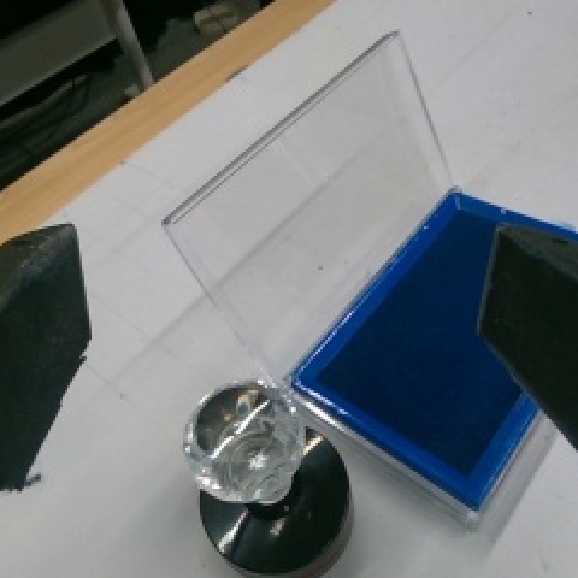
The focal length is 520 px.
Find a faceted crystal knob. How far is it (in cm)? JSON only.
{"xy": [244, 429], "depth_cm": 14.5}
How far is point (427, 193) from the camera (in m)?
0.270
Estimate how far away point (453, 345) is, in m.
0.208
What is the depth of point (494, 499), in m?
0.182
